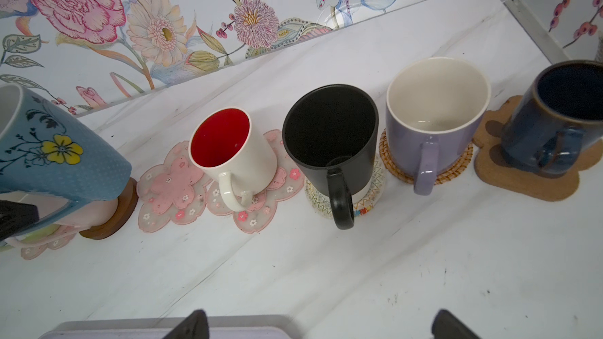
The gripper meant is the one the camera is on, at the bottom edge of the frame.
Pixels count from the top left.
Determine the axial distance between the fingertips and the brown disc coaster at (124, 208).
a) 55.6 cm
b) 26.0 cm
b) 26.0 cm
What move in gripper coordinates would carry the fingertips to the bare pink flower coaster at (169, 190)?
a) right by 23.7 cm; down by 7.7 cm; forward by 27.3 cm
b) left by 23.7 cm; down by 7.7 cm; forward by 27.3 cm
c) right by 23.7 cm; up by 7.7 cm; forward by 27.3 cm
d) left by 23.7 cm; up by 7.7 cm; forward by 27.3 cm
b) left by 23.7 cm; down by 7.7 cm; forward by 27.3 cm
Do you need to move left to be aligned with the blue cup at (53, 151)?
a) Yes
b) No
a) Yes
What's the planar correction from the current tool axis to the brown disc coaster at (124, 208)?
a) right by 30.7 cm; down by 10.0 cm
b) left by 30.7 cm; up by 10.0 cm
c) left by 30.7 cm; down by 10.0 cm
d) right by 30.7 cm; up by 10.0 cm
c) left by 30.7 cm; down by 10.0 cm
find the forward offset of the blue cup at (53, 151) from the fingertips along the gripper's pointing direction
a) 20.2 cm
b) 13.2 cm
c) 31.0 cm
b) 13.2 cm
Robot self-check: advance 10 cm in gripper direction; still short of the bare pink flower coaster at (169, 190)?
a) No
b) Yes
b) Yes
